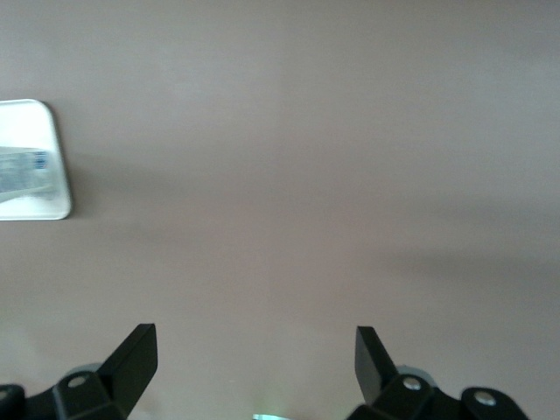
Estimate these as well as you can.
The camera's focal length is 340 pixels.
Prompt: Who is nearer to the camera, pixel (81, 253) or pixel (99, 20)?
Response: pixel (99, 20)

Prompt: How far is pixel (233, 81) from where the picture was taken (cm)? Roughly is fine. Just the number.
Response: 54

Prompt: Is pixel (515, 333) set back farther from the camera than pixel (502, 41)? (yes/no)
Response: Yes.

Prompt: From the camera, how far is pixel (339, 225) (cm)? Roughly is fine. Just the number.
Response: 57

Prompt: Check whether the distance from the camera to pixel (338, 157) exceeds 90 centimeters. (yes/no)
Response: No.

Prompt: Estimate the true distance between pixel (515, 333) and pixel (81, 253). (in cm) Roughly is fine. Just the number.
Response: 81

